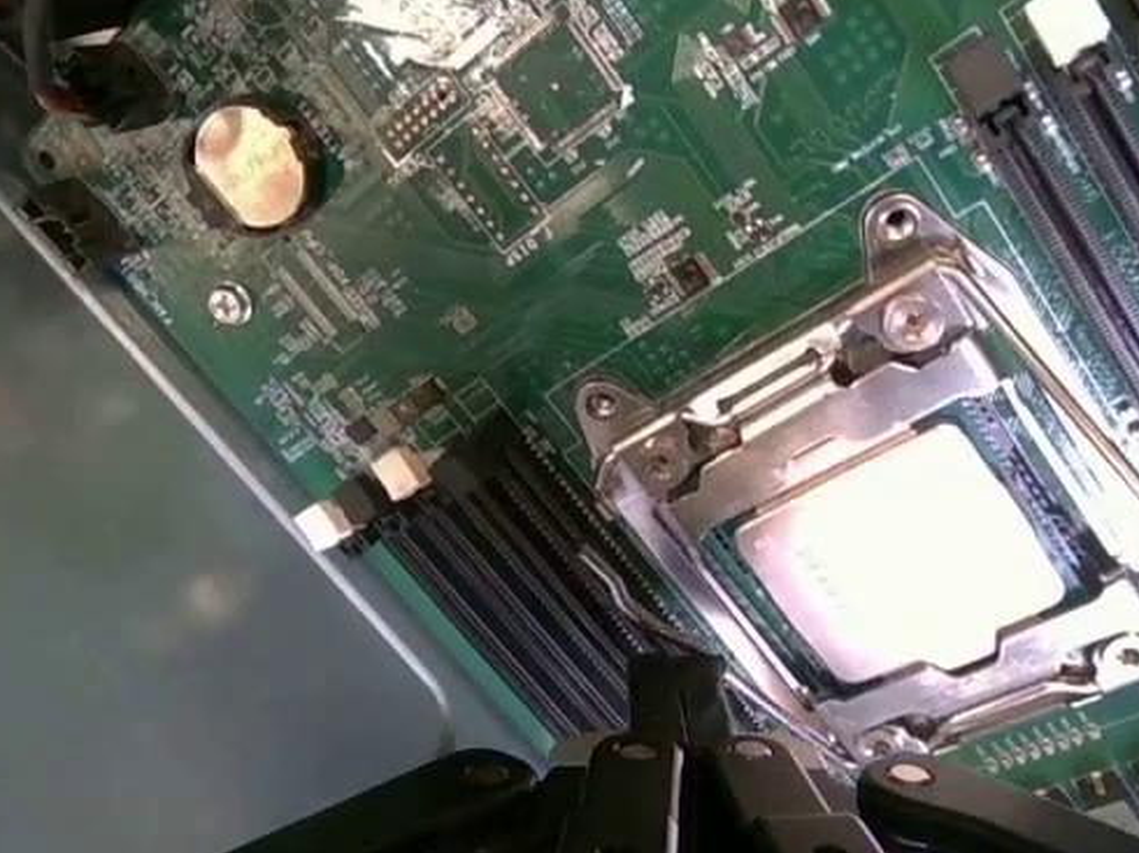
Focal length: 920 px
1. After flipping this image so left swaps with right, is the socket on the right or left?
left
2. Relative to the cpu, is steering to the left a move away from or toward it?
away from
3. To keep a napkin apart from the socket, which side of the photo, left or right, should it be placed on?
left
